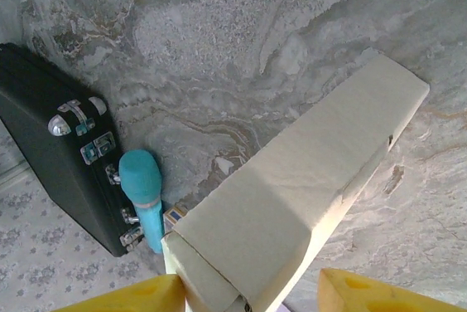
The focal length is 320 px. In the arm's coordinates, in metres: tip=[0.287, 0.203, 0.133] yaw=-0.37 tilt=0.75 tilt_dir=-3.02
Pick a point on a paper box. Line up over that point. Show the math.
Paper box: at (305, 188)
Going straight down, the gripper lands at: (252, 286)
Error right in the image ~ -0.002 m
Error up in the image ~ 0.013 m
Image right, in the arm's axes = (cos(yaw), sin(yaw)) = (cos(-0.37), sin(-0.37)) = (0.932, -0.362)
Image up, in the arm's axes = (-sin(yaw), cos(yaw)) = (0.362, 0.932)
Move = error right * image right + error up * image up = -0.002 * (0.932, -0.362) + 0.013 * (0.362, 0.932) = (0.003, 0.013) m
Goal = tip + move = (0.287, 0.203) + (0.003, 0.013) = (0.290, 0.216) m
Distance to move = sqrt(0.003**2 + 0.013**2) = 0.013 m
Lined up already (within 0.02 m)? 0.013 < 0.02, so yes
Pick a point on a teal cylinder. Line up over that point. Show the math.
Teal cylinder: at (142, 192)
Going straight down, the gripper lands at: (252, 286)
Error right in the image ~ -0.217 m
Error up in the image ~ -0.182 m, after correcting for the viewing angle (in raw pixels, the point is above the landing spot)
Image right, in the arm's axes = (cos(yaw), sin(yaw)) = (cos(-0.37), sin(-0.37)) = (0.932, -0.362)
Image up, in the arm's axes = (-sin(yaw), cos(yaw)) = (0.362, 0.932)
Move = error right * image right + error up * image up = -0.217 * (0.932, -0.362) + (-0.182) * (0.362, 0.932) = (-0.268, -0.091) m
Goal = tip + move = (0.287, 0.203) + (-0.268, -0.091) = (0.019, 0.112) m
Distance to move = sqrt((-0.268)**2 + (-0.091)**2) = 0.283 m
Lined up already (within 0.02 m)? 0.283 >= 0.02, so no
